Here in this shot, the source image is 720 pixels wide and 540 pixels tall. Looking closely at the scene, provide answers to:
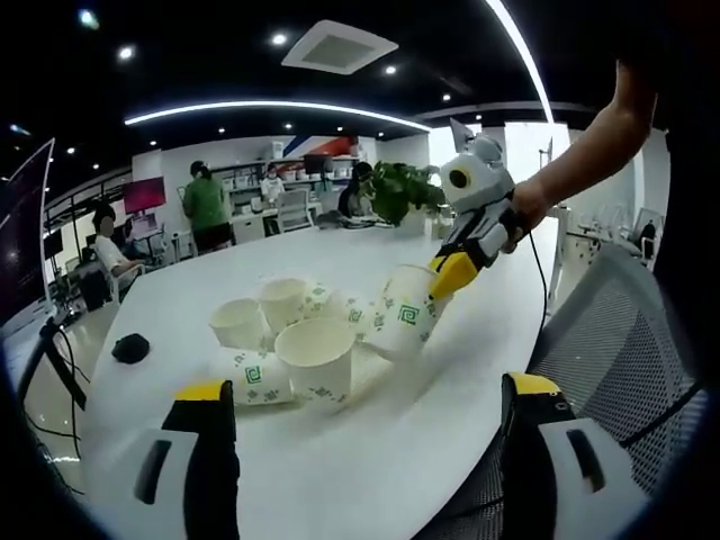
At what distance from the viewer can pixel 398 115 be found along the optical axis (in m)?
4.925

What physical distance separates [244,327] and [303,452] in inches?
5.88

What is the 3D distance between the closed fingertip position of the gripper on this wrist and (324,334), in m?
0.105

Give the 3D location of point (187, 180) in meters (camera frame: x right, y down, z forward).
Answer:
(-3.691, -1.833, 3.637)

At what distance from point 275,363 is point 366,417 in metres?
0.107

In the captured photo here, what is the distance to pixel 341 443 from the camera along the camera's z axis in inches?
6.97

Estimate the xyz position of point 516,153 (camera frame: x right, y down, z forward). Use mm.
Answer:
(3546, -2705, 4247)

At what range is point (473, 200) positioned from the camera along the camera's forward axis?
0.806 ft

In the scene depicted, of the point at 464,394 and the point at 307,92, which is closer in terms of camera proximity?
the point at 464,394

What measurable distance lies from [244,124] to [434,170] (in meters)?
5.073

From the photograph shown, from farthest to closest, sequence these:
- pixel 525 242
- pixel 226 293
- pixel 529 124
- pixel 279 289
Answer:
pixel 529 124 > pixel 525 242 > pixel 226 293 > pixel 279 289

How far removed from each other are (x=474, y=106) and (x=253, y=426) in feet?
19.414

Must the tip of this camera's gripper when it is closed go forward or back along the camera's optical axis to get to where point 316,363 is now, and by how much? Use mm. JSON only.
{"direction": "forward", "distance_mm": 70}

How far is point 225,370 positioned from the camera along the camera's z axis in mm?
189

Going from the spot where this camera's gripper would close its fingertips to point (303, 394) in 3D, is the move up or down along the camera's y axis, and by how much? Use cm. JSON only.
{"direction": "down", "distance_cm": 6.9}

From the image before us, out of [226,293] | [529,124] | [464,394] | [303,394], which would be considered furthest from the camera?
[529,124]

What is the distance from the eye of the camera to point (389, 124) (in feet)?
18.698

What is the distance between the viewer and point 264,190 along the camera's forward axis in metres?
3.859

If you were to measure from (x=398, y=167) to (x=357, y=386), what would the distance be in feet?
2.848

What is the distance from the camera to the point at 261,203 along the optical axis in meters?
4.659

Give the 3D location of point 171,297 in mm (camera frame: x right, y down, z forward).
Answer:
(-552, 81, 505)

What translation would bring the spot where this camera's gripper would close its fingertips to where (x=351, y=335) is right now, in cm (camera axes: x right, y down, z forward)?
(-1.0, 1.1, 9.0)

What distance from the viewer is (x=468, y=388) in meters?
0.226

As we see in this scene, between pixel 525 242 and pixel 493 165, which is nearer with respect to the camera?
pixel 493 165

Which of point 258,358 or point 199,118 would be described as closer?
point 258,358

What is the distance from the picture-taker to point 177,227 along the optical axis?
3.542 meters

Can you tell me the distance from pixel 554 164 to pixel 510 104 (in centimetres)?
528.7
